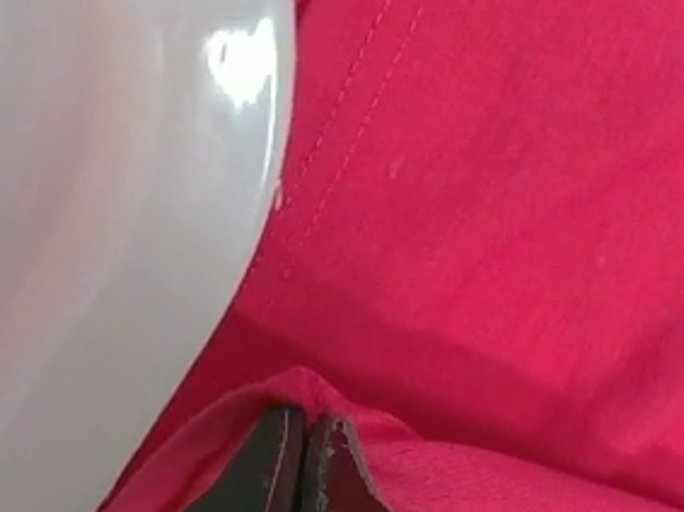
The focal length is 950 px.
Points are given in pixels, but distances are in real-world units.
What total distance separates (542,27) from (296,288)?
69mm

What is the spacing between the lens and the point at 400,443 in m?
0.197

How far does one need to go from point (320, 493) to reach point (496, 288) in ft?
0.315

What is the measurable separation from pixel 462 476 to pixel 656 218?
2.73 inches

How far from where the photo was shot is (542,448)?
20.9 centimetres

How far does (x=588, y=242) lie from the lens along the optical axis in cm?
19.6

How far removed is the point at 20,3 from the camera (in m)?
0.136

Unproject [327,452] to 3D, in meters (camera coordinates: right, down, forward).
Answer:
(-0.002, 0.025, 0.120)

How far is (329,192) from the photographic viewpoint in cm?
17.7

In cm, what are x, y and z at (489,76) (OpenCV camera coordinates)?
(2.8, -3.4, 18.0)

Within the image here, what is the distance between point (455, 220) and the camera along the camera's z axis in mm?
186

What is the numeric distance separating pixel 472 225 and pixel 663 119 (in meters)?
0.046

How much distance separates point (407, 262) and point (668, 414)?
79 mm

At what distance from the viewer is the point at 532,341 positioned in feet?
0.654

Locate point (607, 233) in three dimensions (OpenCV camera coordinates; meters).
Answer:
(0.056, -0.005, 0.197)

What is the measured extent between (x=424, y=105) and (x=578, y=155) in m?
0.035

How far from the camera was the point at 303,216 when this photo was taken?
0.177 metres

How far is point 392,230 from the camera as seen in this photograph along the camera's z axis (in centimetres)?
18.3
